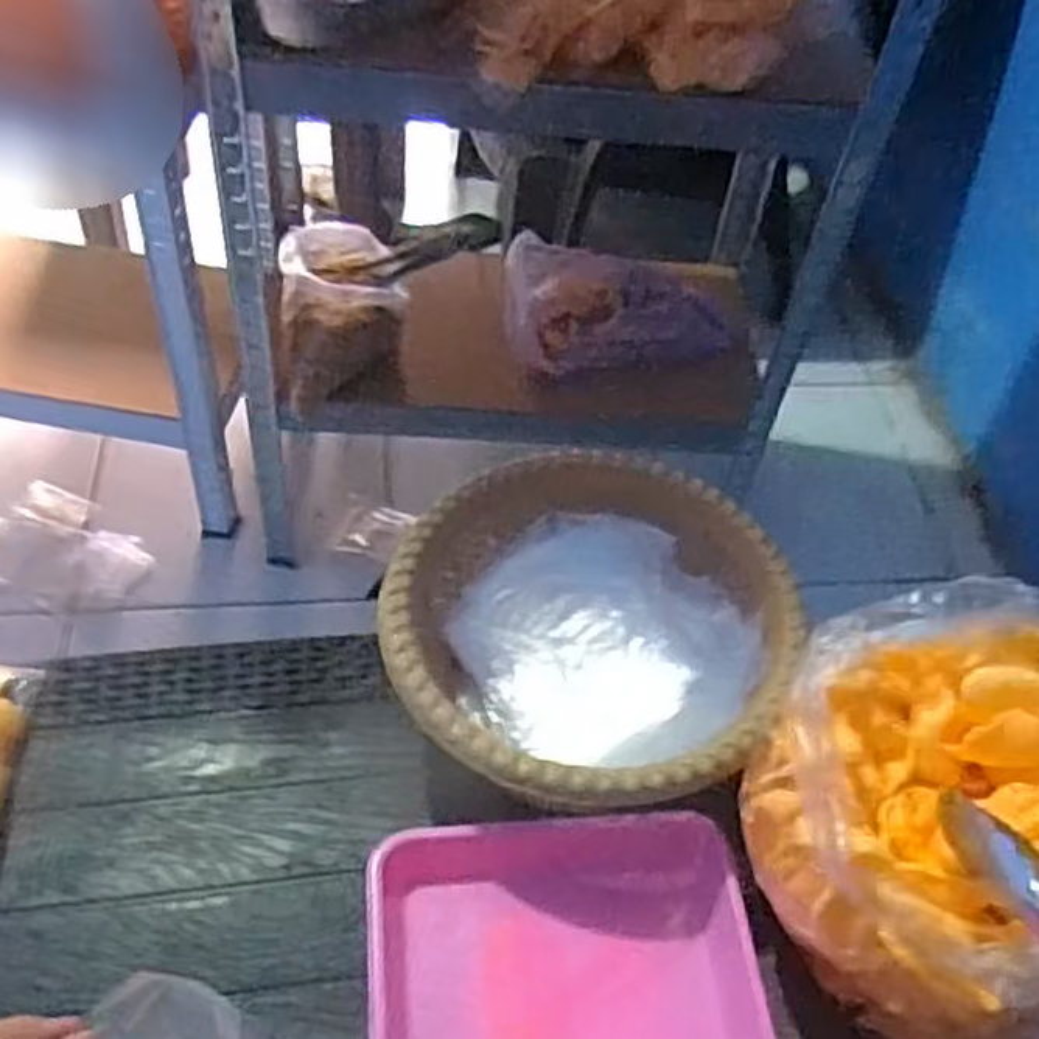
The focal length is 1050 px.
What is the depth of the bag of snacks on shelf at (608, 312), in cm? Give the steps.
Edges: (503, 272), (742, 331)
Physical size: about 29.4 cm
Apparent size = sqrt((742 - 503)^2 + (331 - 272)^2) = 246 px
Distance from the camera = focal length * physical size / apparent size = 1050 * 29.4 / 246 = 125.5 cm
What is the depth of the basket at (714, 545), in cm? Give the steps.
Edges: (376, 630), (803, 630)
Physical size: about 29.3 cm
Apparent size = 803 - 376 = 427 px
Distance from the camera = focal length * physical size / apparent size = 1050 * 29.3 / 427 = 72.0 cm
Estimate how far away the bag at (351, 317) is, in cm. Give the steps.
Edges: (320, 221), (320, 405)
Physical size: about 21.1 cm
Apparent size = 405 - 221 = 184 px
Distance from the camera = focal length * physical size / apparent size = 1050 * 21.1 / 184 = 120.4 cm
